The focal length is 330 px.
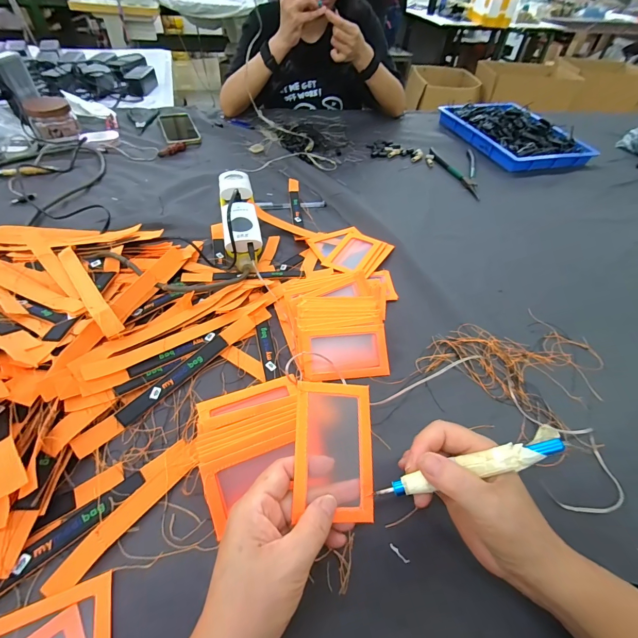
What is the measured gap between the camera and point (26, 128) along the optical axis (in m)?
0.70

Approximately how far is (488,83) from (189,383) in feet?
8.79

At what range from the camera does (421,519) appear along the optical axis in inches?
11.64

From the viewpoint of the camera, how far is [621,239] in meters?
0.65

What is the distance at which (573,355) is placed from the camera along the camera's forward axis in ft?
1.43

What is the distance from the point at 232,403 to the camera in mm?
345

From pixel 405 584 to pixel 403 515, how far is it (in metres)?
0.05

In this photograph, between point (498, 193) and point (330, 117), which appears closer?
point (498, 193)

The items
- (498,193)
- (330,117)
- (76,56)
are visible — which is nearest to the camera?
(498,193)

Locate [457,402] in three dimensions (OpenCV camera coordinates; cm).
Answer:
(16.3, 9.8, 38.2)

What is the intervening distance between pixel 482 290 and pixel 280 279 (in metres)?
0.32

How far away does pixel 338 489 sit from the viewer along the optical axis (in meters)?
0.26

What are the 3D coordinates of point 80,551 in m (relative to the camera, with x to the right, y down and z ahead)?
(-0.194, 0.189, 0.264)

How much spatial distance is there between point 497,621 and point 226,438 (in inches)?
10.47

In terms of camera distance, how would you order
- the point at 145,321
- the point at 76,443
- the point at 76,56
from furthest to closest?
the point at 76,56
the point at 145,321
the point at 76,443

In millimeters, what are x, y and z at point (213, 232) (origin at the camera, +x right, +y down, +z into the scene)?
(-179, -147, 554)

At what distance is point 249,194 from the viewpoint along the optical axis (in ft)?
1.83

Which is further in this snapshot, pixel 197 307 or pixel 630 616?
pixel 197 307

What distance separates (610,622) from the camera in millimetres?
207

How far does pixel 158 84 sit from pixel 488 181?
103.7 centimetres

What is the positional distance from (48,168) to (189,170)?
26.0cm

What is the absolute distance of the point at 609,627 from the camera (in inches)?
8.16

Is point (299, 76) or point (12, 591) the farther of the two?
point (299, 76)
